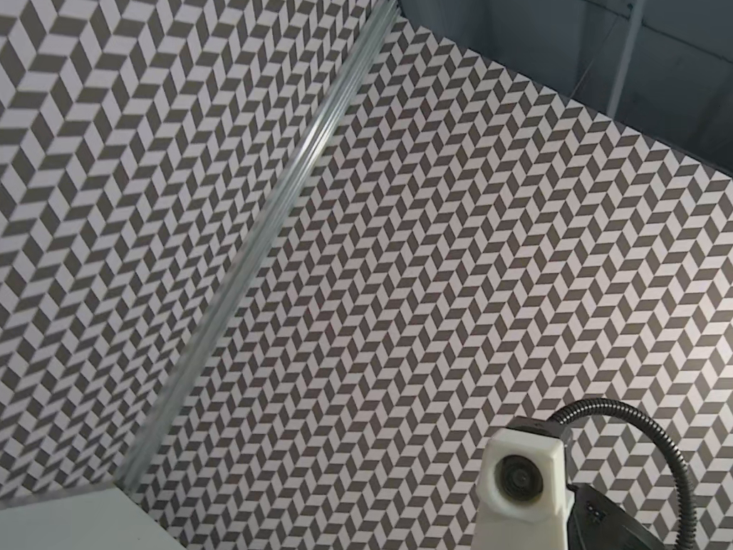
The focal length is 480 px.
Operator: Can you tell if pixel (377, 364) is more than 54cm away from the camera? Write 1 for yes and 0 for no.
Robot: 1
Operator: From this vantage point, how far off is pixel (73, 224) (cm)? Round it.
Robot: 64cm.
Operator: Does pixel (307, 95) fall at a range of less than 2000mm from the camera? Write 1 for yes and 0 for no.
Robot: 1
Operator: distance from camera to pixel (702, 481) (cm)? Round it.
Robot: 61cm.
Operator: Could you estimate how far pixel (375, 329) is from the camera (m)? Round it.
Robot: 0.83m.
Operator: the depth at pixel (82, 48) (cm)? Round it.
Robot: 58cm.
